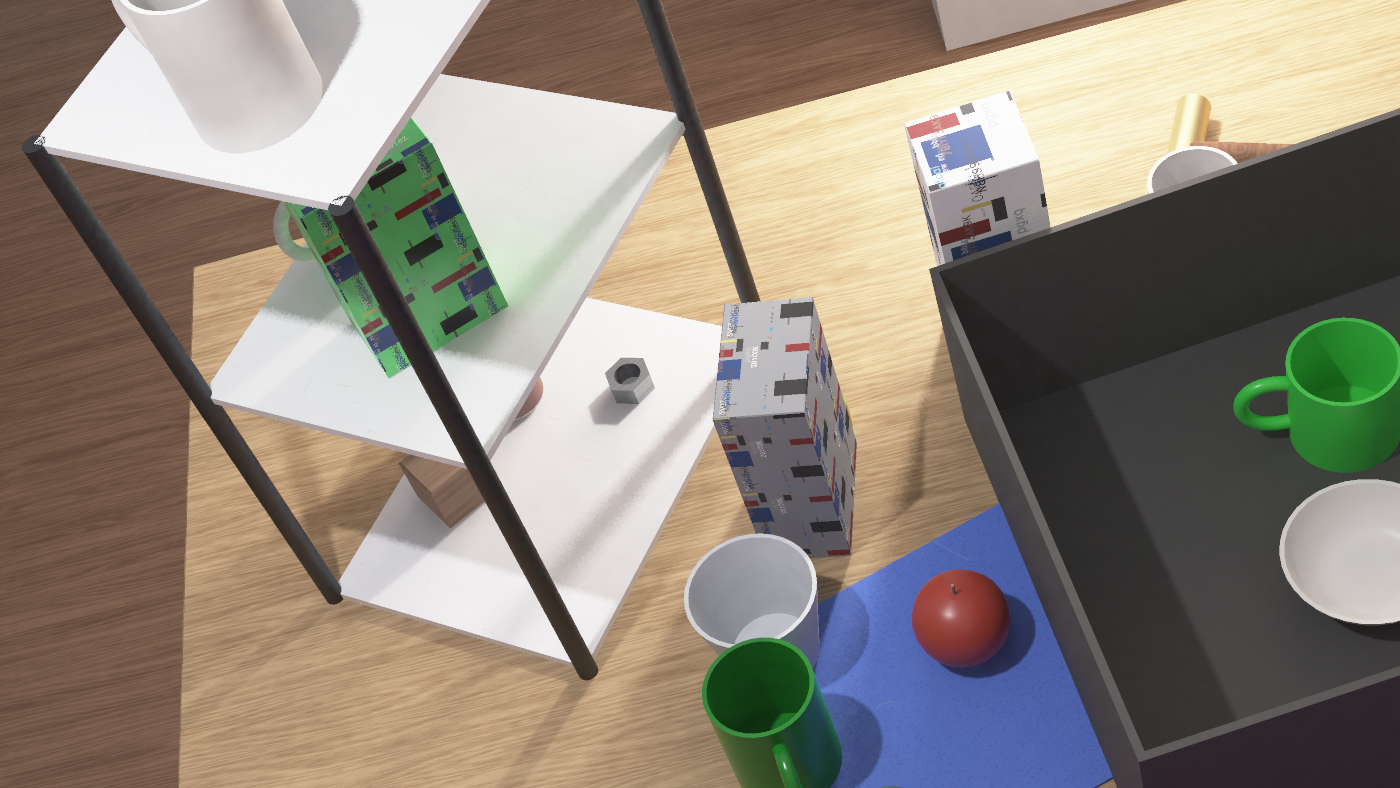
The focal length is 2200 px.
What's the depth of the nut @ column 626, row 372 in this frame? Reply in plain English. The camera is 5.6 feet from the nut @ column 626, row 372.
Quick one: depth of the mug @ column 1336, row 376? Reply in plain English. It's about 5.0 feet away.
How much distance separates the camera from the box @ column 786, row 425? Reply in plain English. Approximately 4.8 feet.
